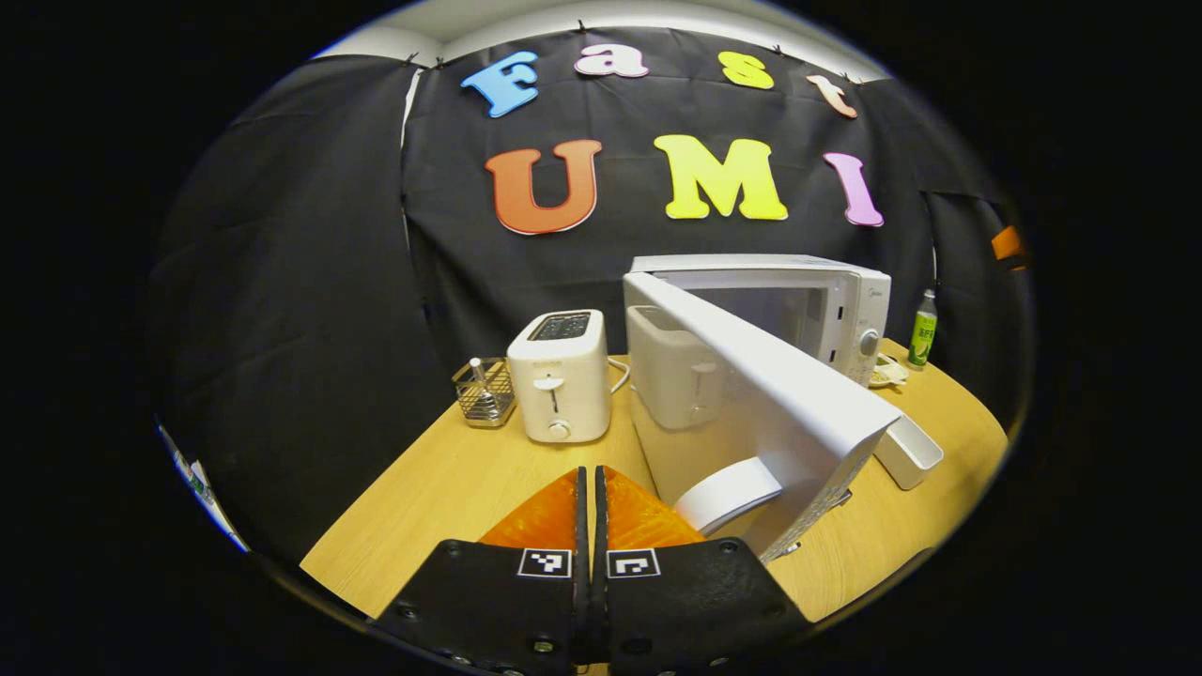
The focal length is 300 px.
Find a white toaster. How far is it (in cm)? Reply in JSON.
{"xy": [557, 353], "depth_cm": 33.4}
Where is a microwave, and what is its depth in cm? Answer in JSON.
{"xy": [811, 299], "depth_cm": 37.5}
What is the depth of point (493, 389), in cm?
42.0
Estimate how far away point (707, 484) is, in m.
0.103
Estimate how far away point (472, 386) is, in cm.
40.5
